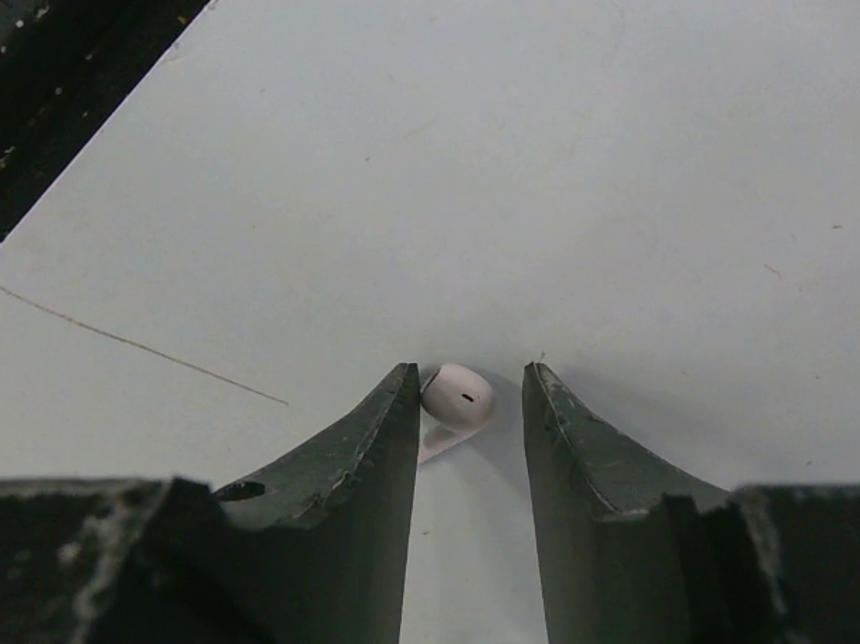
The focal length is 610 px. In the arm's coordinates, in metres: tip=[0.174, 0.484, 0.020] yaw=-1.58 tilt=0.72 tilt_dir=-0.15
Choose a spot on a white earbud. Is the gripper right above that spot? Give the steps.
White earbud: pixel (457, 392)
Going straight down, the gripper lands at: (470, 373)
Offset right in the picture ≈ -0.003 m
Offset up in the picture ≈ -0.004 m
Picture right, in the arm's axes = (cos(yaw), sin(yaw)) = (cos(-1.58), sin(-1.58)) = (-0.009, -1.000)
Picture up, in the arm's axes = (-sin(yaw), cos(yaw)) = (1.000, -0.009)
Move = offset right × picture right + offset up × picture up = -0.003 × (-0.009, -1.000) + (-0.004) × (1.000, -0.009) = (-0.004, 0.003) m
New position = tip + move = (0.174, 0.484) + (-0.004, 0.003) = (0.170, 0.487) m
Length of the move = √((-0.004)² + 0.003²) = 0.005 m
Lined up (within 0.02 m)? 0.005 < 0.02, so yes
